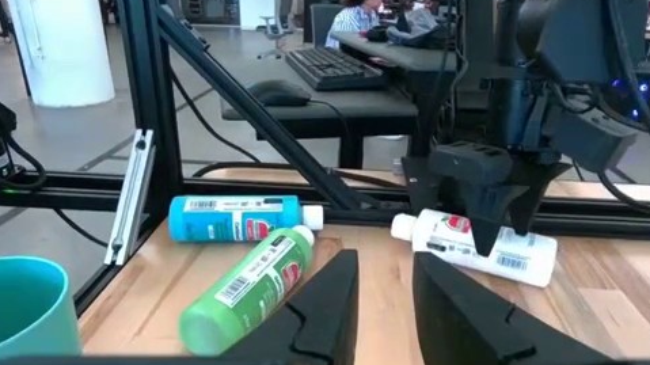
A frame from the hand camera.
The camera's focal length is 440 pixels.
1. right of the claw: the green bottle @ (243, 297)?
No.
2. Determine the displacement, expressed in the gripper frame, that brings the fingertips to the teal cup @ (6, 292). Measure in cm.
Left: 18.1 cm, down: 6.9 cm, forward: 9.3 cm.
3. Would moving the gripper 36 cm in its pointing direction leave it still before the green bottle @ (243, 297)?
No.
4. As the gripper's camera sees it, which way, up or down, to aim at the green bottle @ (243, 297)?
Down.
